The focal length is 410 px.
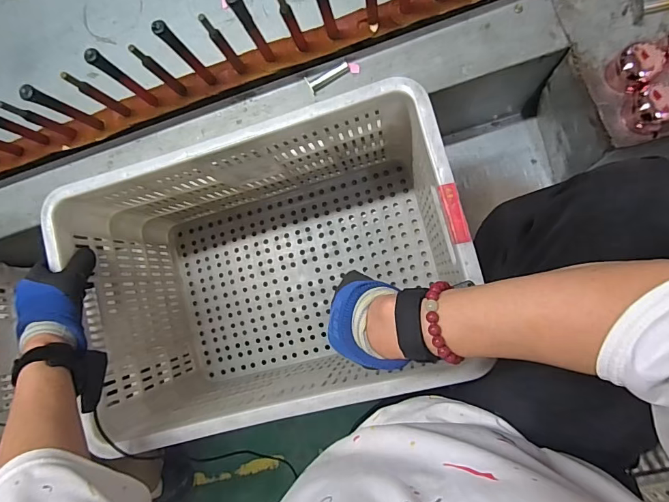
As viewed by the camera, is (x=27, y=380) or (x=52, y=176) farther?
(x=52, y=176)

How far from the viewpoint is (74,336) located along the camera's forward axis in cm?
49.1

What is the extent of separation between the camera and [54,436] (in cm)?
38.9

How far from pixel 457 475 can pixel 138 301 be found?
567 mm

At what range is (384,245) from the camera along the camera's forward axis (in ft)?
2.50

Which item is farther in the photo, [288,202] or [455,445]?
[288,202]

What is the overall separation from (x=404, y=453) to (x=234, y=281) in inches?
20.69

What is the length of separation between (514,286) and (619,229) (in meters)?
0.09

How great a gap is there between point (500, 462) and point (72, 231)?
22.85 inches

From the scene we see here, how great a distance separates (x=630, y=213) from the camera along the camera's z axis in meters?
0.30

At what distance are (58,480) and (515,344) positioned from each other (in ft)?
1.24

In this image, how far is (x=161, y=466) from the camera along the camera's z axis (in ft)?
4.08

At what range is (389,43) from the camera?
0.62m

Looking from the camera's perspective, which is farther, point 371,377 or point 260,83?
point 260,83

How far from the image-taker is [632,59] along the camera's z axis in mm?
549

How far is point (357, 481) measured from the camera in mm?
314

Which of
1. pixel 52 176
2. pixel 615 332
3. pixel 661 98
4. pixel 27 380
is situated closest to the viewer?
pixel 615 332

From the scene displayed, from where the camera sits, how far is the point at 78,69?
685 mm

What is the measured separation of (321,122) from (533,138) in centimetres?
44.0

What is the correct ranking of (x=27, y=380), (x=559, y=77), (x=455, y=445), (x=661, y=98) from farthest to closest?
(x=559, y=77), (x=661, y=98), (x=27, y=380), (x=455, y=445)

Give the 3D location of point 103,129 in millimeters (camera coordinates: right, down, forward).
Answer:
(-377, -198, 667)

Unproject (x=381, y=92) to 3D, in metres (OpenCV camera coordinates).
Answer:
(0.056, -0.190, 0.489)

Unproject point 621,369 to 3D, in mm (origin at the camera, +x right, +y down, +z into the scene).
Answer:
(184, 76, 262)
